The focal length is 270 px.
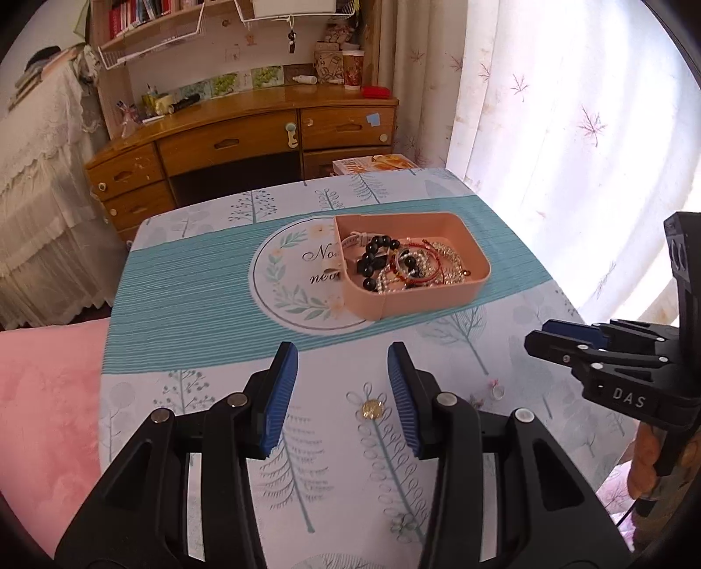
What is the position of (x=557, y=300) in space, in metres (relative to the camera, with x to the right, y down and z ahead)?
(0.316, 0.039, 0.305)

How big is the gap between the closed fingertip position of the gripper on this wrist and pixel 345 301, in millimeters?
170

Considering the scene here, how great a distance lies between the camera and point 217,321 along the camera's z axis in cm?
28.6

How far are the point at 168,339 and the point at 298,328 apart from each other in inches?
6.40

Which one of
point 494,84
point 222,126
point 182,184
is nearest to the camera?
point 494,84

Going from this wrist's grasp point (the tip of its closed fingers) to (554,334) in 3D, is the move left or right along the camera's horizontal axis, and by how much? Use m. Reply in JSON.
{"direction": "right", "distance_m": 0.138}

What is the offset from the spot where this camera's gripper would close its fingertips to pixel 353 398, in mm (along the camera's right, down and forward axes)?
(9, 81, 103)

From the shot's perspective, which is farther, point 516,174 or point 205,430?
point 516,174

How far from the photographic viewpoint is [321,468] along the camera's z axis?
188mm

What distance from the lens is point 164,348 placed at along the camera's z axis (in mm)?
257

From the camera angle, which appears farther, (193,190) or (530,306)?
(193,190)

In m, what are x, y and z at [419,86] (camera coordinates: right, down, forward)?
(0.253, -0.633, 0.719)

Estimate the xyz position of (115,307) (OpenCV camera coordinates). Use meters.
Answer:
(-0.333, 0.048, 0.286)

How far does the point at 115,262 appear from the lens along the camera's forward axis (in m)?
0.870

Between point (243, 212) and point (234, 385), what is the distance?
0.955 feet

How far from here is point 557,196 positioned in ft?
1.143

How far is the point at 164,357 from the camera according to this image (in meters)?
0.249

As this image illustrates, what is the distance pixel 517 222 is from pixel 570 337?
426mm

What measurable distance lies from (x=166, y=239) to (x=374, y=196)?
368 mm

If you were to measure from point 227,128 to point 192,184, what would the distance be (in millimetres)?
251

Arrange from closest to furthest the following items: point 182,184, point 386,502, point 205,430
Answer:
point 205,430 → point 386,502 → point 182,184

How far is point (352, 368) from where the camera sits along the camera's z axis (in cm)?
25.4

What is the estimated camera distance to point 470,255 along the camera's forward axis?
32.9 cm

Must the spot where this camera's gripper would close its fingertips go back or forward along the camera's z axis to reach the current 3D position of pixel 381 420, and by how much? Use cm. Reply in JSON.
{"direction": "forward", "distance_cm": 8.8}

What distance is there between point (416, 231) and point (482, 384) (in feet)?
0.740

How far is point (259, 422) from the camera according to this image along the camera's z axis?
0.070 meters
